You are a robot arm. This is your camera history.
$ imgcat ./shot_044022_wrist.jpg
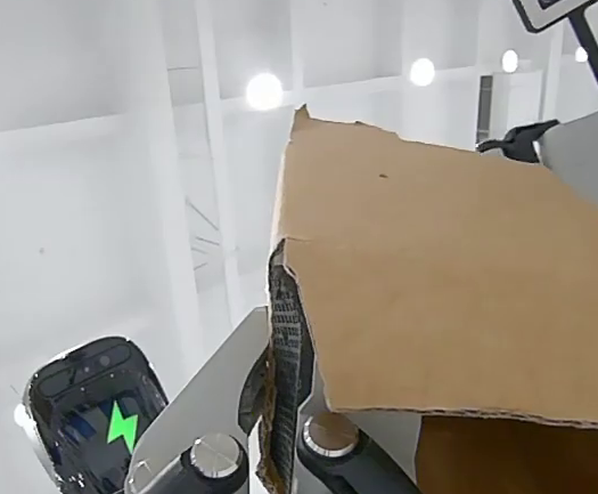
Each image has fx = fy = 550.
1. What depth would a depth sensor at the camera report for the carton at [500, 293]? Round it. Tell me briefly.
Looks like 0.1 meters.
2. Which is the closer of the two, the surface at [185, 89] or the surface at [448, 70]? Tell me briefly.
The surface at [185, 89].
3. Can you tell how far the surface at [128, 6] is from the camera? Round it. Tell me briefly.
It's roughly 3.5 meters from the lens.
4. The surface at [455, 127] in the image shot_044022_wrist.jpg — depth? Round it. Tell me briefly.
Depth: 4.9 meters.
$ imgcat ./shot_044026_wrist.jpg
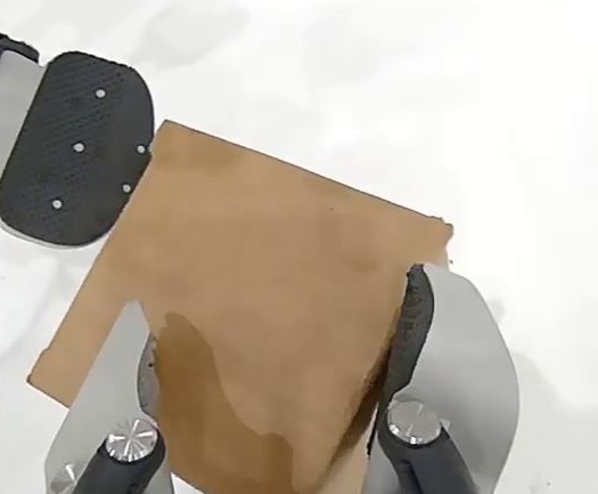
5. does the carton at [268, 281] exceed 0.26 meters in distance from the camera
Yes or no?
no
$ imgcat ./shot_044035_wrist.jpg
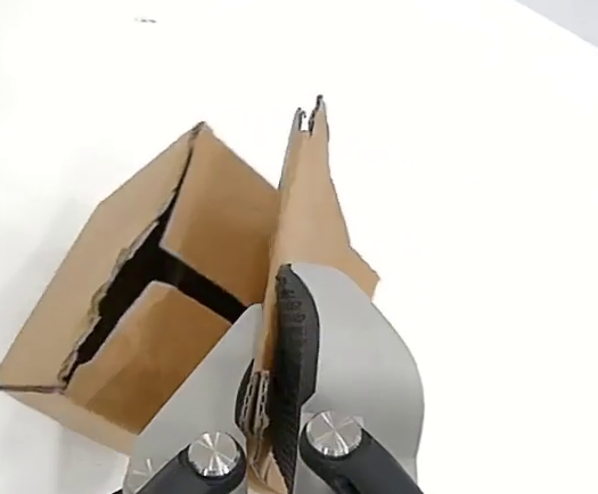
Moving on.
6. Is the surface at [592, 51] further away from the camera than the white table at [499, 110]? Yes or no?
yes
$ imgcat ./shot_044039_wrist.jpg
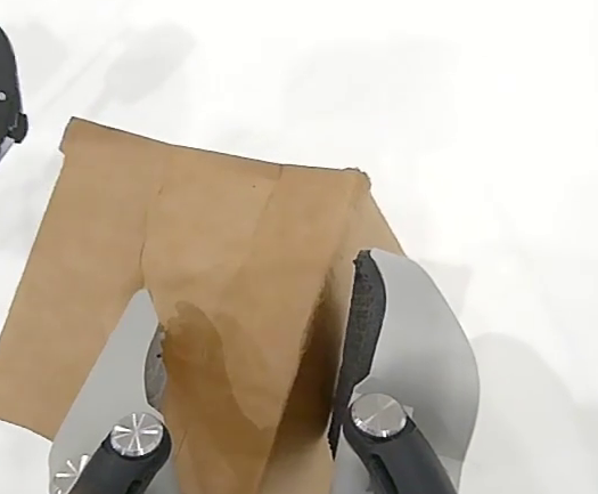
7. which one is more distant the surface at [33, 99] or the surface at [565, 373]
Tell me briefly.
The surface at [33, 99] is further.
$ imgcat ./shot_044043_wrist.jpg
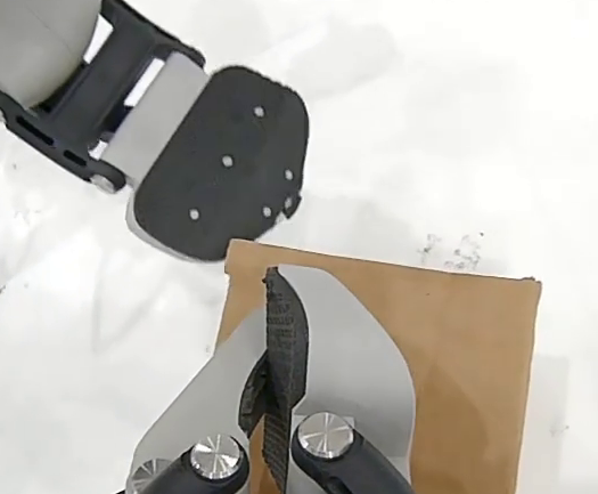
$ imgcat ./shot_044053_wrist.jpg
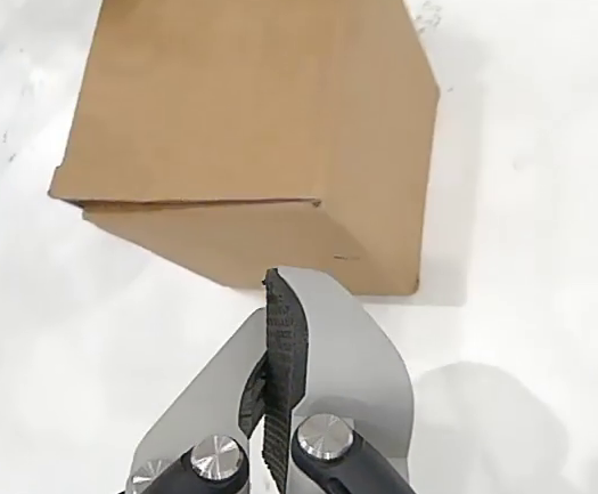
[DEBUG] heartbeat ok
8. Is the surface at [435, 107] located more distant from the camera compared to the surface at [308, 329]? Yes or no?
yes
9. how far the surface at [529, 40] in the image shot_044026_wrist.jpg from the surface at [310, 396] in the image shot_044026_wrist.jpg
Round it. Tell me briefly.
Around 0.2 meters.
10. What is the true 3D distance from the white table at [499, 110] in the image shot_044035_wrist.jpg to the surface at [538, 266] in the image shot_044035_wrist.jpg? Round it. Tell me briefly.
Close to 0.1 meters.
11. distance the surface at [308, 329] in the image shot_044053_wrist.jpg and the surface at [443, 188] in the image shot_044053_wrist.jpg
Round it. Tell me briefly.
That's roughly 0.1 meters.
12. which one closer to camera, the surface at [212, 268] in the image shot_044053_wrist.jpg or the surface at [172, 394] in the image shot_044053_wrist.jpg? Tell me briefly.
The surface at [212, 268] in the image shot_044053_wrist.jpg is in front.
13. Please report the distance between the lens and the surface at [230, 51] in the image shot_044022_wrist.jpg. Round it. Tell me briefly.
Depth: 3.9 meters.
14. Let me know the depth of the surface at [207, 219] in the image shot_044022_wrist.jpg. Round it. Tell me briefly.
Looks like 3.9 meters.
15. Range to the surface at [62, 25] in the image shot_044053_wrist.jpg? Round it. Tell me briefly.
0.4 meters or so.
